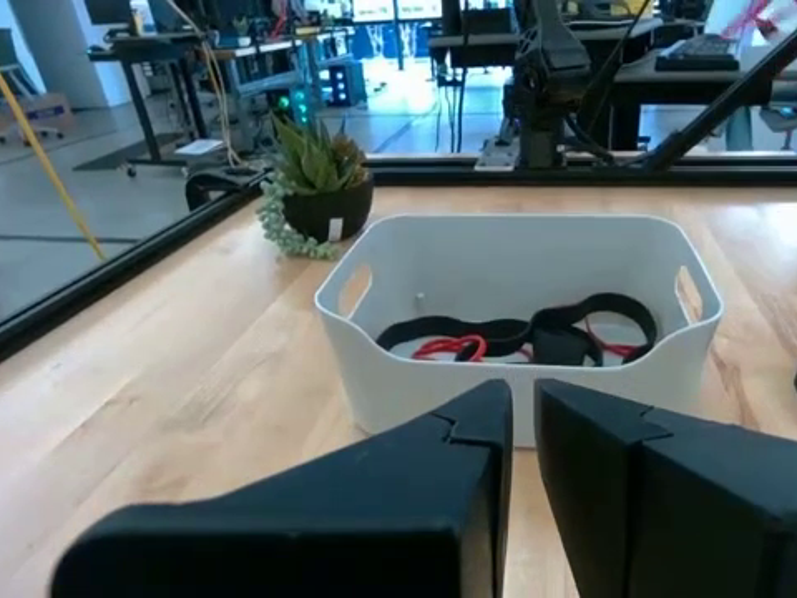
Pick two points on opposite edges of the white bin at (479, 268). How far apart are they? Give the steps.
Actual span ≈ 17.9 cm
Opposite edges: (326, 330), (714, 330)
Span in pixels = 714 - 326 = 388 px
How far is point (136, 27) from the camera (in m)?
3.460
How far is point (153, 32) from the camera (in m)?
3.530
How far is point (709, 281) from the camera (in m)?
0.259
